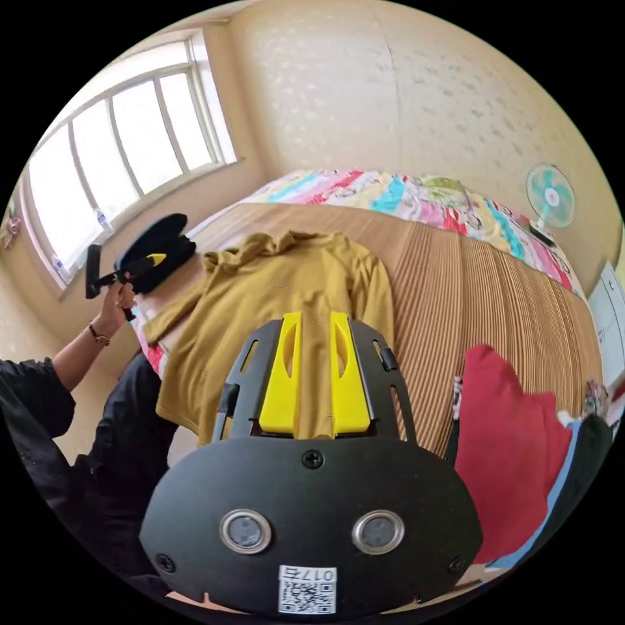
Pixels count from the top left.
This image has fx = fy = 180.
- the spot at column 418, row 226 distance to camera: 53 cm
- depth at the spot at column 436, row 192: 69 cm
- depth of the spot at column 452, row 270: 38 cm
